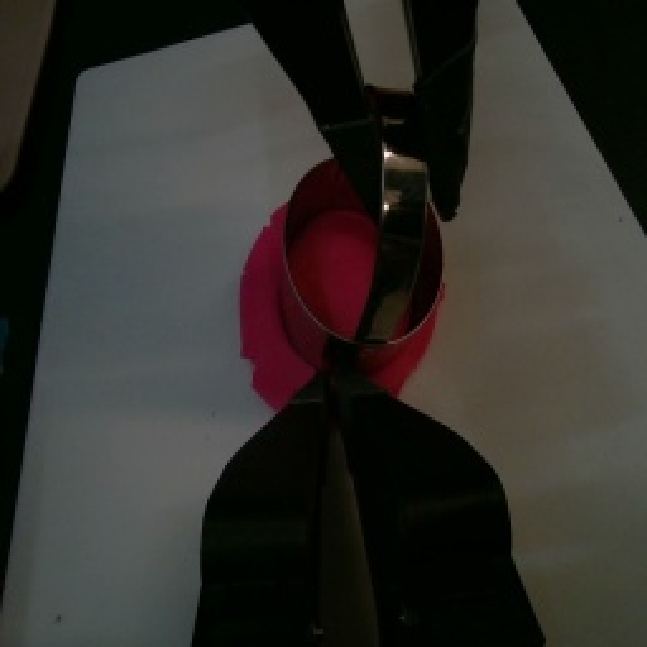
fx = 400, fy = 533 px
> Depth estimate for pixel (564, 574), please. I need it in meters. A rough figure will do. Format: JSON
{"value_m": 0.13}
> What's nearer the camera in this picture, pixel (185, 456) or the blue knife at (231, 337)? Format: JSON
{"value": null}
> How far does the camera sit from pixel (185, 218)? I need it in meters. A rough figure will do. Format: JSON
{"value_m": 0.20}
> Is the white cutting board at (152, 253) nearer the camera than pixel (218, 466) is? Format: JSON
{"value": false}
